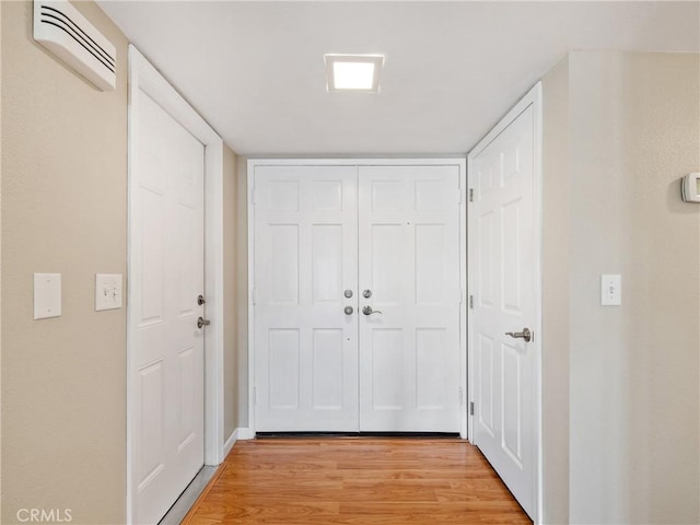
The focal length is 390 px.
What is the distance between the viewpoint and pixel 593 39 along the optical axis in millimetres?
1527

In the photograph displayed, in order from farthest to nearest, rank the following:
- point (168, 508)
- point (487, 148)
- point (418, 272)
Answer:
1. point (418, 272)
2. point (487, 148)
3. point (168, 508)

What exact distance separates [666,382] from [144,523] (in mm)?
2362

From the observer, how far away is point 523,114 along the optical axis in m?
2.01

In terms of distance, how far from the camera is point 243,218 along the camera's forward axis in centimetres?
297

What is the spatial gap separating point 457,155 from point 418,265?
2.92 ft

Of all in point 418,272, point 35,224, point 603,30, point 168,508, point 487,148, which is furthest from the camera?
point 418,272

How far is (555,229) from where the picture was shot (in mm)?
1725

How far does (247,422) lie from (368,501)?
1195 mm

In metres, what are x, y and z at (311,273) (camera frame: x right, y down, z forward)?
(-0.30, 0.09, 2.99)

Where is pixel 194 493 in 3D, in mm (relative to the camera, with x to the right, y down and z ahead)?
(-881, 1307, 2199)

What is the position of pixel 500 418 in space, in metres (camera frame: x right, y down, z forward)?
(0.91, 0.94, 2.36)

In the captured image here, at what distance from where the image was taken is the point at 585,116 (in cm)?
162

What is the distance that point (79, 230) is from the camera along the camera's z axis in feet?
4.05

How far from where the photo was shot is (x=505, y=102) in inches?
81.8

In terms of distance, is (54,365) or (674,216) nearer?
(54,365)

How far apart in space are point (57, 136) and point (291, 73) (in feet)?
3.24

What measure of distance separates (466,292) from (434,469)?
124cm

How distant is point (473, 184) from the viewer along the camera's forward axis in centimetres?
286

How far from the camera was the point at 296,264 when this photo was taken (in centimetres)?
299

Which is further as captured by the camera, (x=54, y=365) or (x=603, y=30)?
(x=603, y=30)

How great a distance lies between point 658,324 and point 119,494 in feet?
7.30

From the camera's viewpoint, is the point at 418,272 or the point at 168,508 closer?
the point at 168,508
